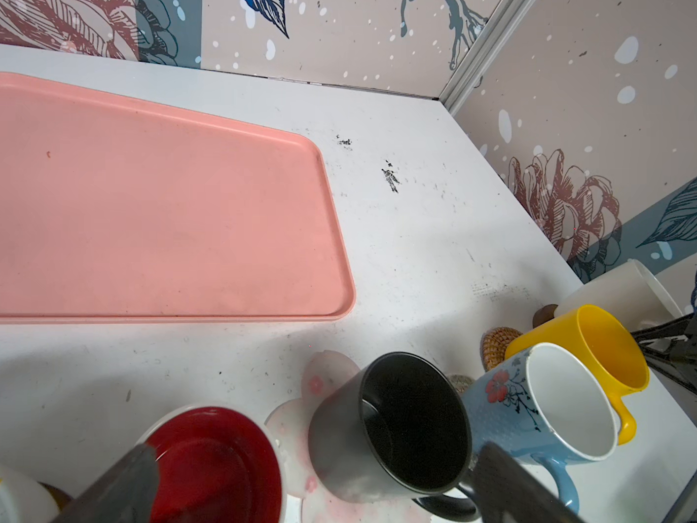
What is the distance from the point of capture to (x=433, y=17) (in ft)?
2.158

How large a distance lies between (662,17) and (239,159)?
0.634 metres

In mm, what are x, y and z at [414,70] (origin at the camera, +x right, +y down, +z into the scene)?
(134, -379, 734)

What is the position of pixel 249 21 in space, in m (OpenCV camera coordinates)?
(-0.155, -0.345, 0.505)

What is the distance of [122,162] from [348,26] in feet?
1.488

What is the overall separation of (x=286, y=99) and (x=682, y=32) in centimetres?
56.6

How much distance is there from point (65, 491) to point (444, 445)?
25.0 centimetres

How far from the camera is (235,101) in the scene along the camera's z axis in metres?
0.473

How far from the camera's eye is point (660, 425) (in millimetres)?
484

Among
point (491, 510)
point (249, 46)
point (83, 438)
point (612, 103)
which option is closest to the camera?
point (491, 510)

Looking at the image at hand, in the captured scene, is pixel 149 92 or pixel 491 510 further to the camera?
pixel 149 92

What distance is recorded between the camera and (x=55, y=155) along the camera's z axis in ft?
0.989

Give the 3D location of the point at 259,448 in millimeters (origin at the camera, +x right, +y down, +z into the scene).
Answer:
(-56, 107, 197)

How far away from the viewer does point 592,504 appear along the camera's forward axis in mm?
366

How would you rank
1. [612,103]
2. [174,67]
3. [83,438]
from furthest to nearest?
[612,103] → [174,67] → [83,438]

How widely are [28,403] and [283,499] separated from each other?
18.8cm

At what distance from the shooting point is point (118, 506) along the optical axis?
0.071 m

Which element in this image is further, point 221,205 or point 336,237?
point 336,237

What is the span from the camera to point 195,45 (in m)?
0.489

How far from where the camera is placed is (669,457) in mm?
457

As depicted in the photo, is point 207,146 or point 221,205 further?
point 207,146

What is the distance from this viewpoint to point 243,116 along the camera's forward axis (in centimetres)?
46.4

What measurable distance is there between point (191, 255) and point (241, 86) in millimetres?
311
